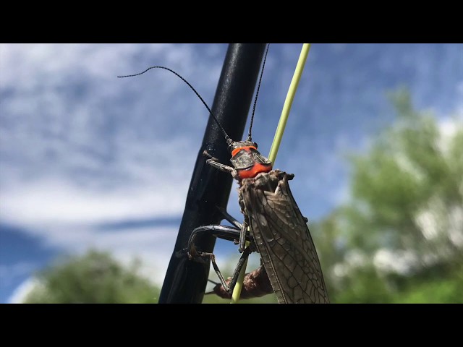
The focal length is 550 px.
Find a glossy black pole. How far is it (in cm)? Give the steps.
Location: (210, 178)
Edges: (178, 301), (247, 43)
Apparent span = √((247 - 178)² + (301 - 43)²) = 267 px
Physical span ≈ 4.3 cm
Distance from the camera = focal length · physical span / apparent span = 550 · 4.3 / 267 = 8.9 cm
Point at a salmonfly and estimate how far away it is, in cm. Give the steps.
Location: (262, 227)
Edges: (169, 69), (289, 303)
Apparent span = √((289 - 169)² + (303 - 69)²) = 263 px
Physical span ≈ 5.0 cm
Distance from the camera = focal length · physical span / apparent span = 550 · 5.0 / 263 = 10.5 cm
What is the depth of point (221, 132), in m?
0.090
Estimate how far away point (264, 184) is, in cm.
11.0
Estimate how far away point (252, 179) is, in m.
0.109
